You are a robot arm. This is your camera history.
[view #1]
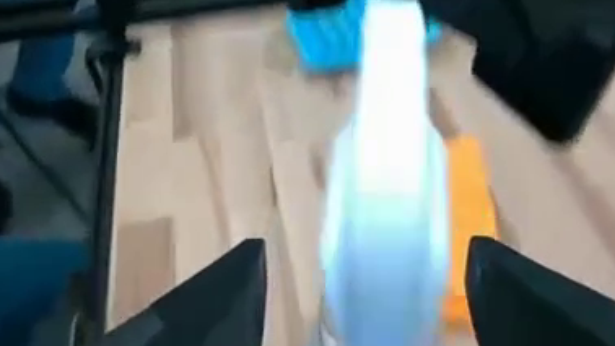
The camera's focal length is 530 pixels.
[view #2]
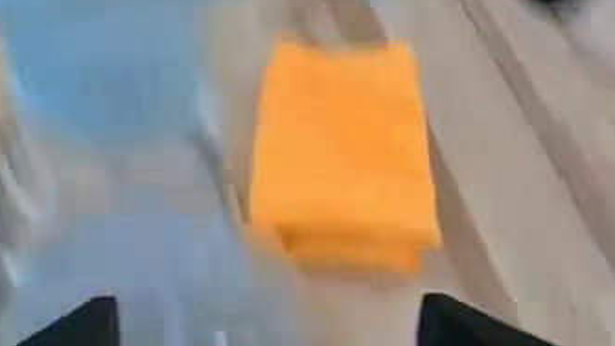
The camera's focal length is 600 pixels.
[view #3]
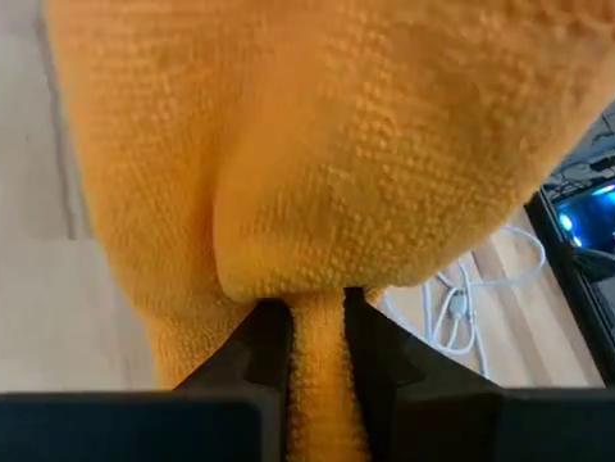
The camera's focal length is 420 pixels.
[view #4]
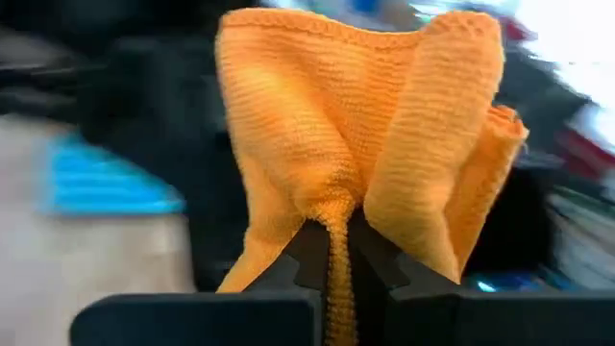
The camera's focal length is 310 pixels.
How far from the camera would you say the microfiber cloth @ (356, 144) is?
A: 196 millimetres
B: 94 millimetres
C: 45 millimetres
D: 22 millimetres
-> B
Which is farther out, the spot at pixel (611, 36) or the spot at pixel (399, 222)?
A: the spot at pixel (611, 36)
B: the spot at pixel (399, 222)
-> A
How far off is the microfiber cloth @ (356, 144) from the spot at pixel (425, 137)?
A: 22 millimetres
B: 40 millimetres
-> A
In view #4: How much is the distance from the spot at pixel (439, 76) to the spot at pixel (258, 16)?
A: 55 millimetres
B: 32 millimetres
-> A
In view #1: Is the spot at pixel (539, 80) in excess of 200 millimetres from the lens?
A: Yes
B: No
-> A
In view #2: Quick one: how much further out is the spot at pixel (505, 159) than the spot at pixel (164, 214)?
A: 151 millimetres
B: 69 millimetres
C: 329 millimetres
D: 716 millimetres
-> B
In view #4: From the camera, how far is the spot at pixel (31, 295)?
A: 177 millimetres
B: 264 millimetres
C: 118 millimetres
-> B
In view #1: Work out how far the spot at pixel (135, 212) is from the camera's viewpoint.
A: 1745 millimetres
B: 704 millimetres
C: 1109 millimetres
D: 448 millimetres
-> D
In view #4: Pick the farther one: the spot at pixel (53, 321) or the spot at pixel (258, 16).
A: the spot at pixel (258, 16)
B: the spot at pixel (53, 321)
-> B
